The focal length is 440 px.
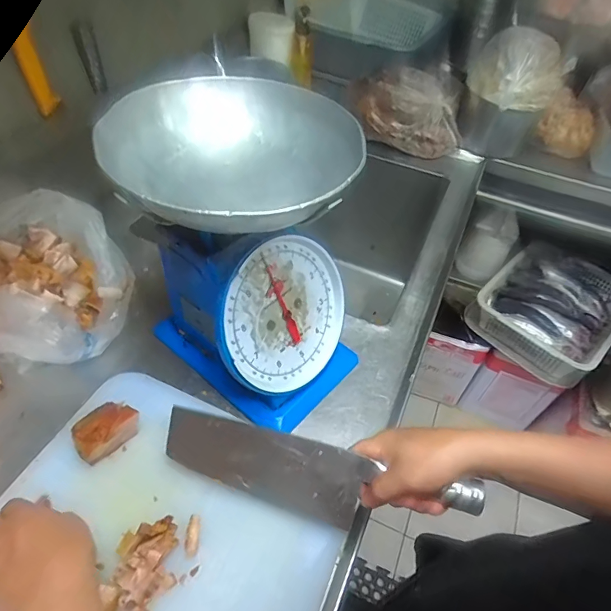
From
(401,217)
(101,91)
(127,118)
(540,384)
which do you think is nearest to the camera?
(127,118)

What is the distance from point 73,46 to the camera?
0.746m

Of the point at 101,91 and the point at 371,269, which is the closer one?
the point at 101,91

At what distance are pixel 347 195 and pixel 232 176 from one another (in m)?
0.732

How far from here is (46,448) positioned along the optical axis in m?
0.502

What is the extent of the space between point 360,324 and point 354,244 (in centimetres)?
60.1

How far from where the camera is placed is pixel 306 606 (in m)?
0.421

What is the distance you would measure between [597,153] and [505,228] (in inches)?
13.93

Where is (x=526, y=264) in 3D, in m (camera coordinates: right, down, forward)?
(0.670, -0.125, 1.333)

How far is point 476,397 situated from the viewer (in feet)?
4.754

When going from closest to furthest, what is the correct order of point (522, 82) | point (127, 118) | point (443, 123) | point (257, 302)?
point (127, 118) < point (257, 302) < point (522, 82) < point (443, 123)

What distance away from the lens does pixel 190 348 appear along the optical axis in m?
0.631

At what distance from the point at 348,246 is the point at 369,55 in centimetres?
49.6

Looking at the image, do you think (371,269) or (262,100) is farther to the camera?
(371,269)

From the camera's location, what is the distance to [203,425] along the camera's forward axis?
18.72 inches

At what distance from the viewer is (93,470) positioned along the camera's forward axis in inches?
19.22

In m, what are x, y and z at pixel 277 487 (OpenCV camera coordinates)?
(-0.030, 0.192, 0.462)

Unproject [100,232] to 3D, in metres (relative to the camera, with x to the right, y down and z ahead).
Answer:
(-0.326, -0.115, 0.698)

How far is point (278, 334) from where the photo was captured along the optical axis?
0.552m

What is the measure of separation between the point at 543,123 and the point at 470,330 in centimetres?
57.7

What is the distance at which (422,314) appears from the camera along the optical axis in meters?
0.730

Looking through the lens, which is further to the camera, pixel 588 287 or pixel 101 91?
pixel 588 287
